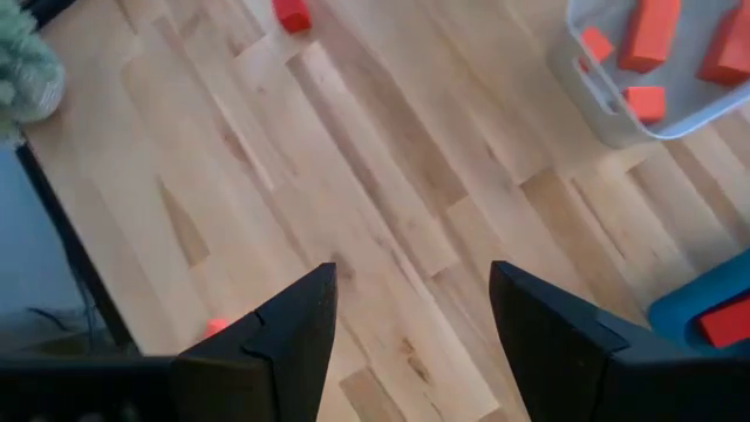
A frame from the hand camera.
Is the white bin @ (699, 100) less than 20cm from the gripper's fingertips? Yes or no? no
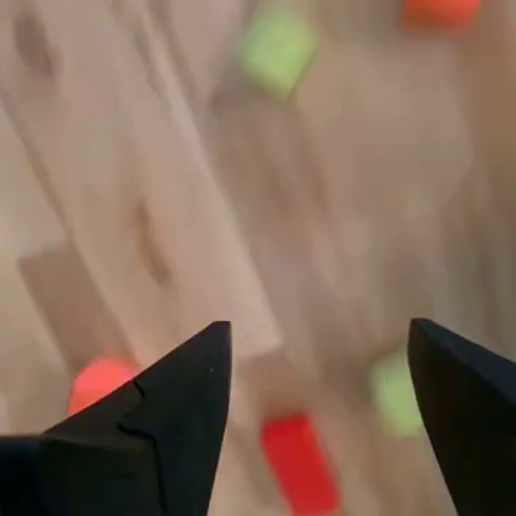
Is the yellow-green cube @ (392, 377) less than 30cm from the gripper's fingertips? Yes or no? yes
